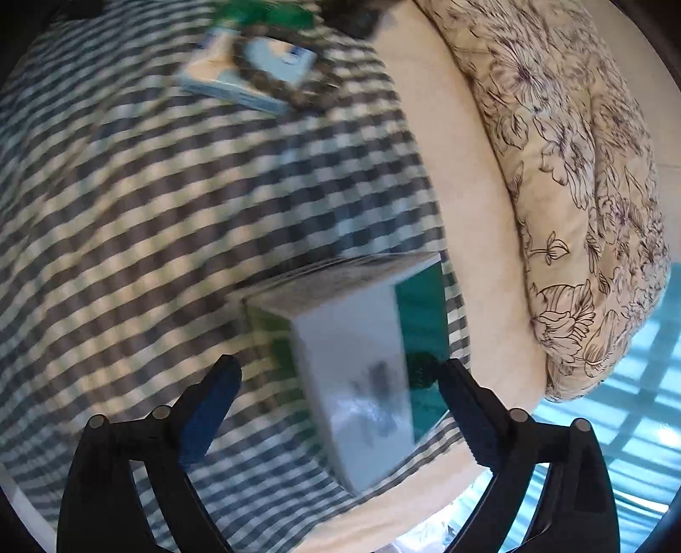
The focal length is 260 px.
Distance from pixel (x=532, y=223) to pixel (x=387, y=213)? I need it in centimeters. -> That's roughly 17.7 centimeters.
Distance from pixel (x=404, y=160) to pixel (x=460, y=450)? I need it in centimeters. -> That's roughly 30.2 centimeters.
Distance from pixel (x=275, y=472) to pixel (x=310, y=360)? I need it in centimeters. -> That's roughly 14.2 centimeters.
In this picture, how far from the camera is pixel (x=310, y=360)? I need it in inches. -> About 2.9 inches.
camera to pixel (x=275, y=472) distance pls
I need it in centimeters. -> The camera is 15.0 centimeters from pixel (x=275, y=472).
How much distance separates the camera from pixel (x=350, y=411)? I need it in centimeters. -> 8.1 centimeters, roughly.
